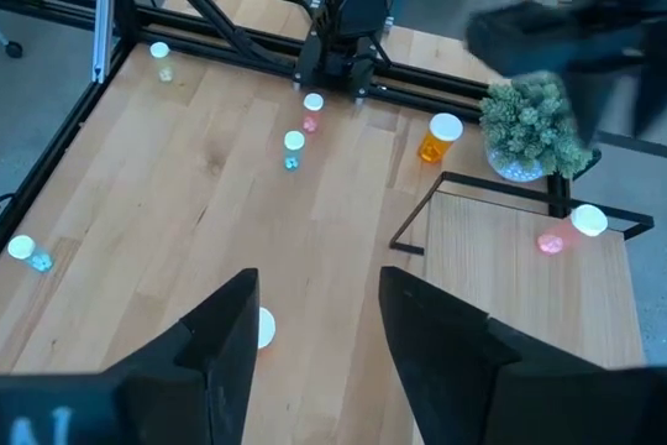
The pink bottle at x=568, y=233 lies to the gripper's right.
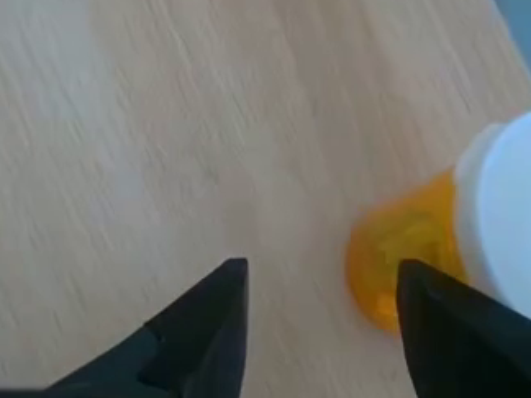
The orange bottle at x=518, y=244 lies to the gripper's right.
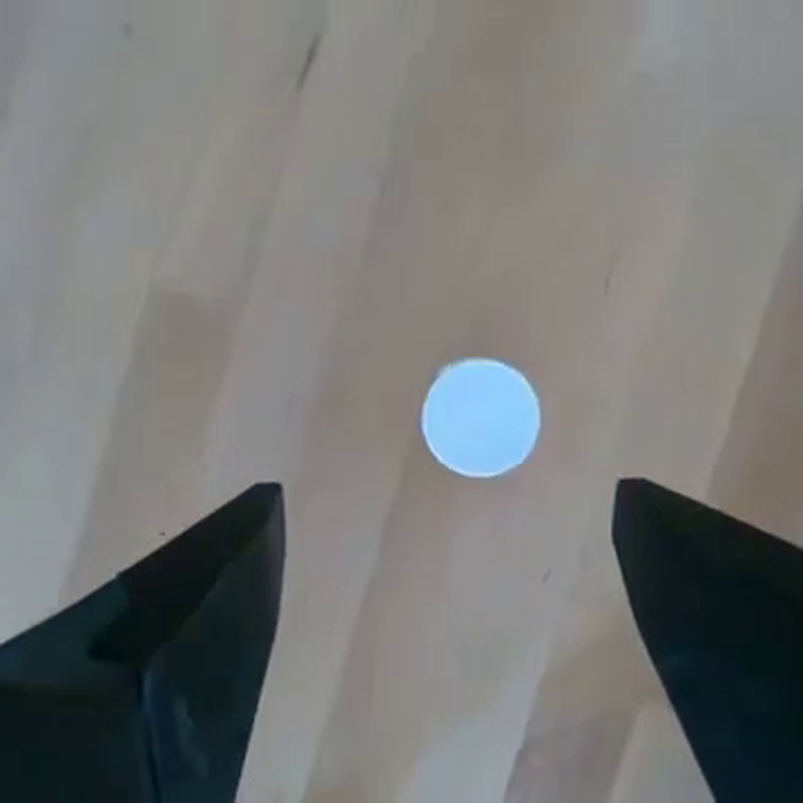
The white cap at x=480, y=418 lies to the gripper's right.
